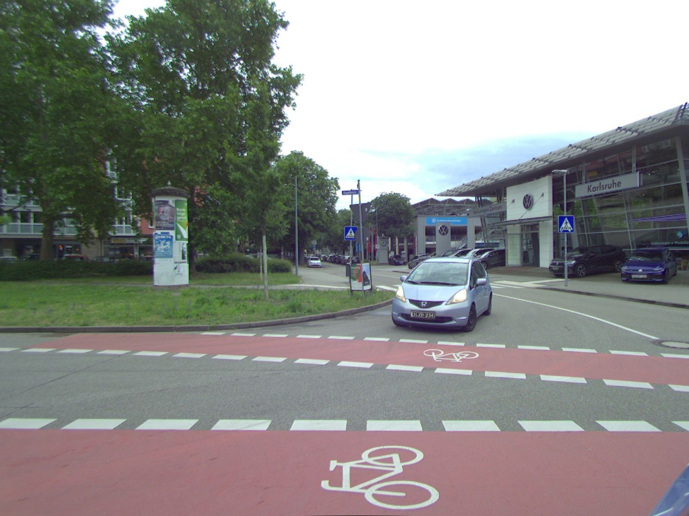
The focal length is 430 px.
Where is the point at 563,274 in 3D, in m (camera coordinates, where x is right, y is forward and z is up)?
(12.78, 24.45, -0.92)

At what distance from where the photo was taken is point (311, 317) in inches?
420

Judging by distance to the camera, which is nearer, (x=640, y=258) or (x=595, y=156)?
(x=640, y=258)

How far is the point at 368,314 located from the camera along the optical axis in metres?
11.5

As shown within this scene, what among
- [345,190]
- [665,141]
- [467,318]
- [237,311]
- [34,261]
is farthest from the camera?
[34,261]

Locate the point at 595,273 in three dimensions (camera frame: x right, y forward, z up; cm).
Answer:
(1423, 2373, -85)

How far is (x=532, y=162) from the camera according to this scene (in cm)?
2827

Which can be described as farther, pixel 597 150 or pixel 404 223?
pixel 404 223

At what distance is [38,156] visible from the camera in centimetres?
2218

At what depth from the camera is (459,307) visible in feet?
27.8

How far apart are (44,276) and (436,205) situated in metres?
58.8

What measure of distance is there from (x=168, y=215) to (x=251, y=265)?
1706 cm

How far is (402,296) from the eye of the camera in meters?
9.39

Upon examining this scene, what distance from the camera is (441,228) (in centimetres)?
4557

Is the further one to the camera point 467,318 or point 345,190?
point 345,190

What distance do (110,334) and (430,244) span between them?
6249cm

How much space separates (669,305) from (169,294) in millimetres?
16807

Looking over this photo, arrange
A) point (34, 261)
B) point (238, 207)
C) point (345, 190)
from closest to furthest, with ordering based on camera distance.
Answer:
point (238, 207), point (345, 190), point (34, 261)

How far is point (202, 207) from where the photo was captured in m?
28.3

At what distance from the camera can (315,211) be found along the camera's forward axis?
6098 centimetres

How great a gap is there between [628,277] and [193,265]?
27931 millimetres

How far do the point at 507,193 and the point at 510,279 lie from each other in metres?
11.7

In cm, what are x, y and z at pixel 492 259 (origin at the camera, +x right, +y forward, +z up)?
(1201, 3421, -12)
